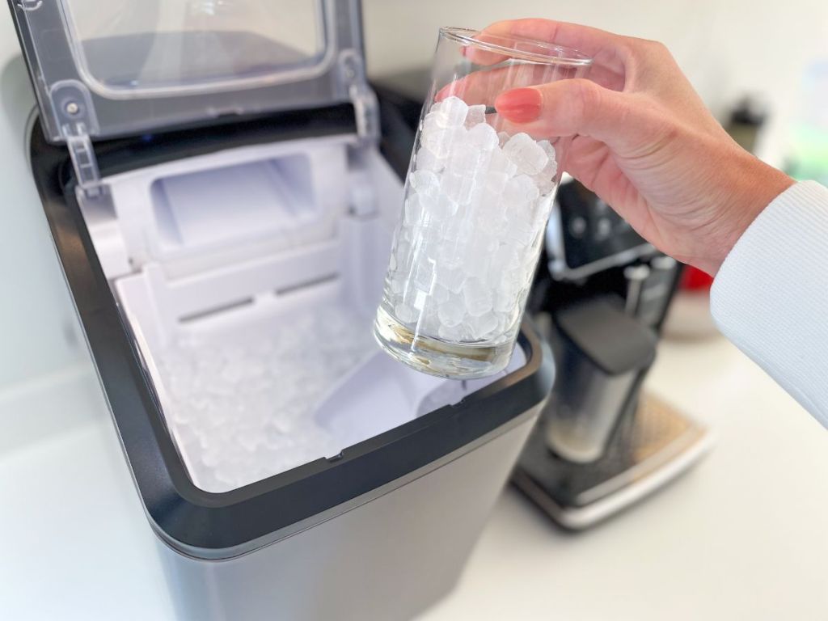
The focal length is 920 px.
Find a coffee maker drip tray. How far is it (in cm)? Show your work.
Position in the image: (616, 469)
Edges: (530, 498), (707, 428)
Apparent size = √((707 - 530)² + (498 - 428)²) = 190 px
True size ≈ 16.9 cm
Distance = focal length · true size / apparent size = 920 · 16.9 / 190 = 81.8 cm
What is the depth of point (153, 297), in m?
0.678
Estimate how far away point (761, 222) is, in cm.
57.2
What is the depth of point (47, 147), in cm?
62.9
